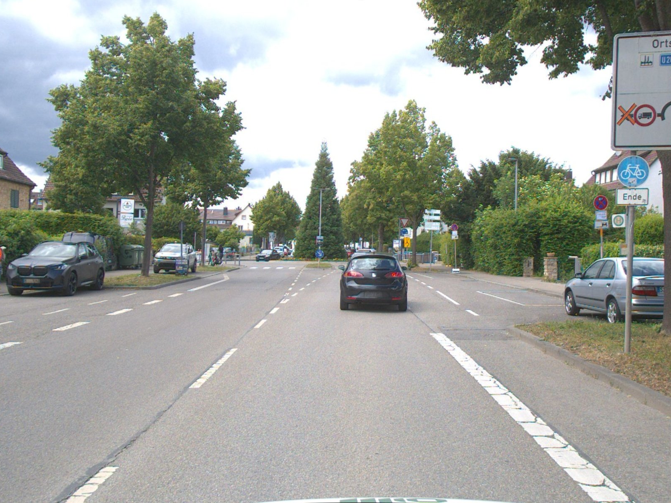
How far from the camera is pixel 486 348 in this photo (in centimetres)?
1064

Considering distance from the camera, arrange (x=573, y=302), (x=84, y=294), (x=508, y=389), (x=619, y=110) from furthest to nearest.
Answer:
(x=84, y=294)
(x=573, y=302)
(x=619, y=110)
(x=508, y=389)

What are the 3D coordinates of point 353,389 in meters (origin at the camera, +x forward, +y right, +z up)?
(7.46, 0.20, -1.45)

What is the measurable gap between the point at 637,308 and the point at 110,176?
21572 mm

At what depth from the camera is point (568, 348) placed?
32.5 feet

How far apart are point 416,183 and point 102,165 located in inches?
1000

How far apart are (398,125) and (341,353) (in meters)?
38.5

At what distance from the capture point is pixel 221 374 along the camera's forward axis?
8389mm

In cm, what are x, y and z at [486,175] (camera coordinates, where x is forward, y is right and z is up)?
(4589, 1031, 493)

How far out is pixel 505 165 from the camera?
40.3 m

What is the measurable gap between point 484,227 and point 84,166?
2281cm

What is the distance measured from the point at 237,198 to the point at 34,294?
24.8 meters

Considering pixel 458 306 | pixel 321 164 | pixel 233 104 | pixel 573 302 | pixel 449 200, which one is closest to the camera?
pixel 573 302

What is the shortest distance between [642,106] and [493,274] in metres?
29.0

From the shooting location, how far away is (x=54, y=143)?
30421mm

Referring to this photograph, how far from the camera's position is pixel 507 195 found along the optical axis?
38.9 metres

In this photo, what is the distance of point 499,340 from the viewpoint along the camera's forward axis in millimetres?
11631

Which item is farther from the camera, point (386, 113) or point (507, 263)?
point (386, 113)

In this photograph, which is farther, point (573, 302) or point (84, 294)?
point (84, 294)

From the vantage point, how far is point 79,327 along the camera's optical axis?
13.2 metres

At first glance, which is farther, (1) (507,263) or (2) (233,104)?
(1) (507,263)

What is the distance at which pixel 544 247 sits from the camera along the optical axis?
1390 inches

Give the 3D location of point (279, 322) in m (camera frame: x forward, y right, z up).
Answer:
(14.30, -1.17, -1.42)
